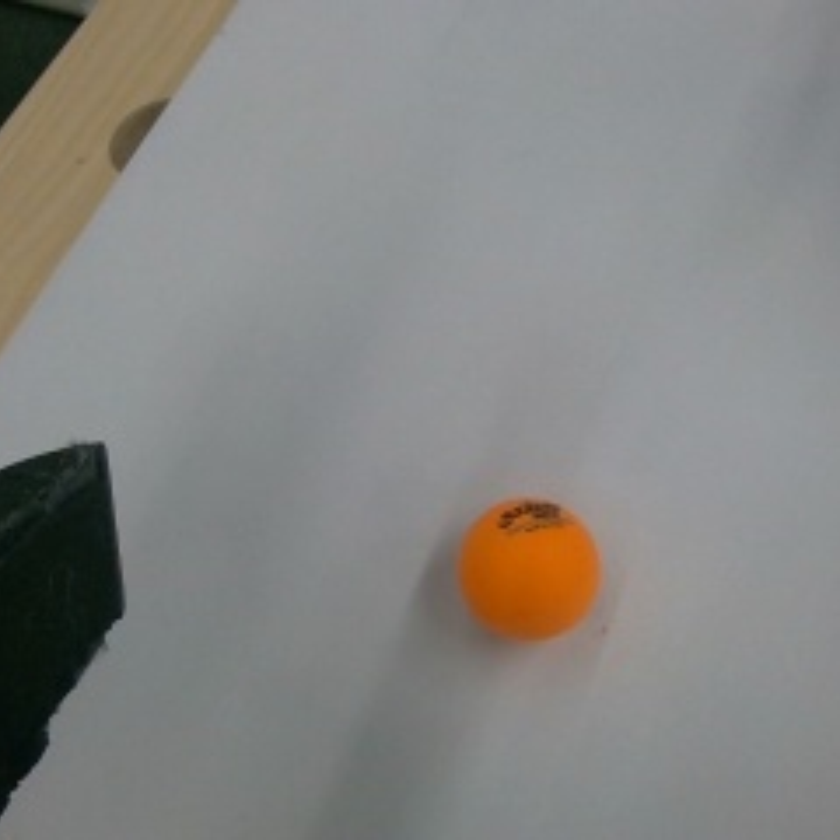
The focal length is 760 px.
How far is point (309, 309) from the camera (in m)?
0.294
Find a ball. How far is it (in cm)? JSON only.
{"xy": [530, 568], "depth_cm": 20.7}
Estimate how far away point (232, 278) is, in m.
0.305
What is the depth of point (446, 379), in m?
0.275
